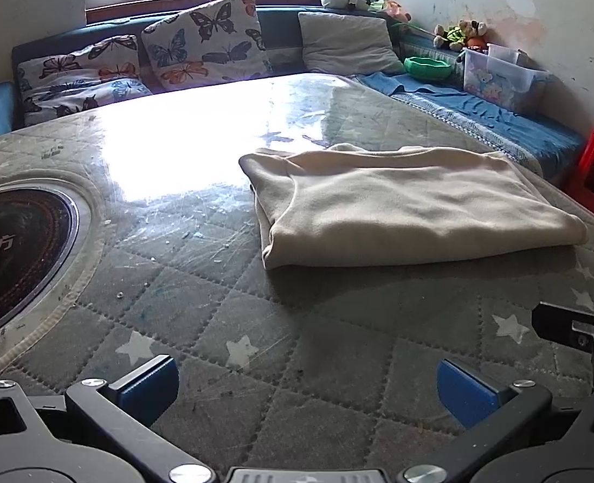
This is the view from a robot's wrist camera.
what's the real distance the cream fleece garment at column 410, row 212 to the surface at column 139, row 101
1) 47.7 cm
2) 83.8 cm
1) 47.7 cm
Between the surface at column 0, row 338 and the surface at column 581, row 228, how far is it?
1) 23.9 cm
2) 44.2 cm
2) 44.2 cm
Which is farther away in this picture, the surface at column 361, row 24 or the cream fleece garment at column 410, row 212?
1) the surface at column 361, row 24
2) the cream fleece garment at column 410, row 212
1) the surface at column 361, row 24
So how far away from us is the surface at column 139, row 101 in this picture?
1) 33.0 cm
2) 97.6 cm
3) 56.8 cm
3) 56.8 cm
